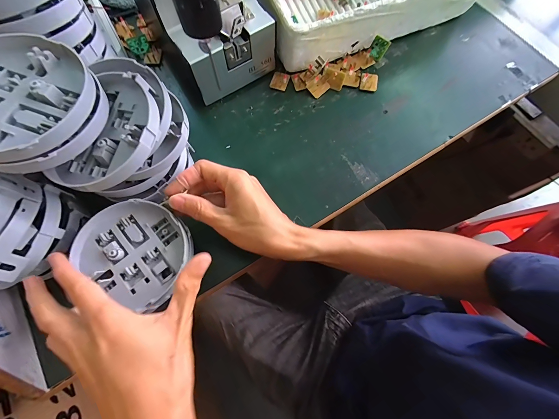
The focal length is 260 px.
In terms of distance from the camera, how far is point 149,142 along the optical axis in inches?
8.14

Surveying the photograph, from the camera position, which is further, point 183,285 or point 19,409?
point 19,409

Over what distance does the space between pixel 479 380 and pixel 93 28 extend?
1.592 feet

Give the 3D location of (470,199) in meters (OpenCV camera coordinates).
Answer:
(0.555, -0.029, 0.759)

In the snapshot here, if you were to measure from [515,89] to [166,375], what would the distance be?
0.548 metres

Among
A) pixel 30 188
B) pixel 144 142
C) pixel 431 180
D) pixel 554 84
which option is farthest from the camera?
pixel 431 180

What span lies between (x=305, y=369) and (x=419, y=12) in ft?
1.906

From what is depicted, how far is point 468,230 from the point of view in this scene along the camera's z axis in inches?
43.82

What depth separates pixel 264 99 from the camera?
0.382m

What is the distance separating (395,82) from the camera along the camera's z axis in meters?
0.400

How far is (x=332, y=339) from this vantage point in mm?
458

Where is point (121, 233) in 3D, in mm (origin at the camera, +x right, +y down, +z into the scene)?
(-161, 25, 265)

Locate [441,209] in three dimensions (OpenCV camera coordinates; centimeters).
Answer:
(55.5, -0.1, 89.3)

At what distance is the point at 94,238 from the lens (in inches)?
10.21

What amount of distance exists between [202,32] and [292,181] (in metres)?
0.188

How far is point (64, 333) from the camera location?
194 mm

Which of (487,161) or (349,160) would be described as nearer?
(349,160)

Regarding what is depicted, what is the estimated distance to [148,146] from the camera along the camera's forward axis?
0.206 meters

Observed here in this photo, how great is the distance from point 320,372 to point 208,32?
49.4 centimetres

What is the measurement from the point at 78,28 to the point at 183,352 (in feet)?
1.028

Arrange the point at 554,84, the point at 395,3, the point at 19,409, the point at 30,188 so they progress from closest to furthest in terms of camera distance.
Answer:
the point at 30,188 < the point at 19,409 < the point at 395,3 < the point at 554,84

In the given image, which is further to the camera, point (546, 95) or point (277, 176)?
point (546, 95)

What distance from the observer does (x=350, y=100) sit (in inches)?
15.00
